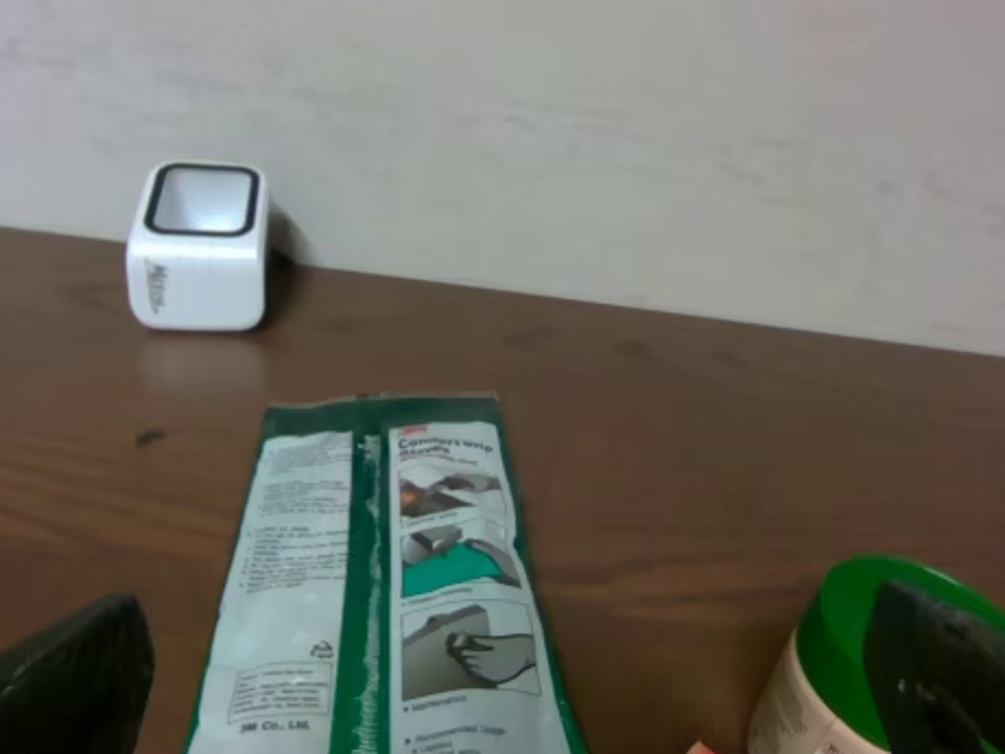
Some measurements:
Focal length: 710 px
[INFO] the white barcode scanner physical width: 88 mm.
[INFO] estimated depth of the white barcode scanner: 473 mm.
